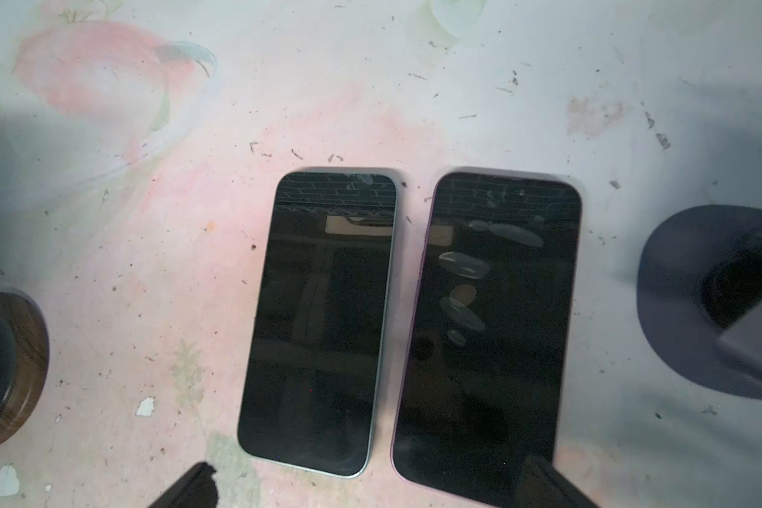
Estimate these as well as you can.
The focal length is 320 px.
From the camera's spot, on which side of the green-rimmed phone at 323,318 should I tell someone to look for the purple-rimmed phone at 487,339, right or left?
Answer:
right
Using column numbers that increase to the right, is the column of the green-rimmed phone at 323,318 the bigger number compared with the purple-rimmed phone at 487,339?
Answer:
no
